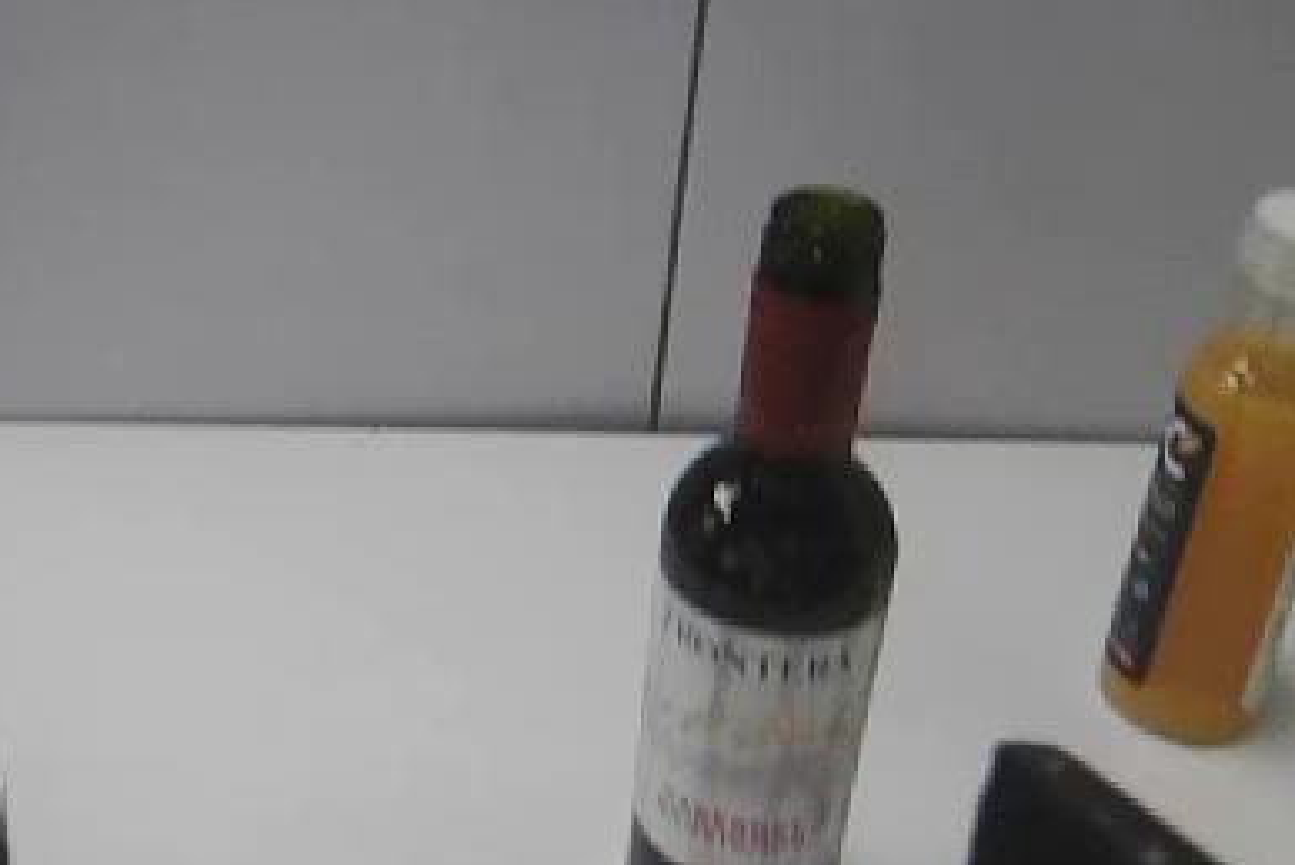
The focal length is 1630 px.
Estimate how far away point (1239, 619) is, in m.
0.551
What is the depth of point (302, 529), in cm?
69.7
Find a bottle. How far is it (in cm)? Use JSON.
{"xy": [782, 529], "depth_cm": 40.6}
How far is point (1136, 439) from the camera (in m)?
0.782
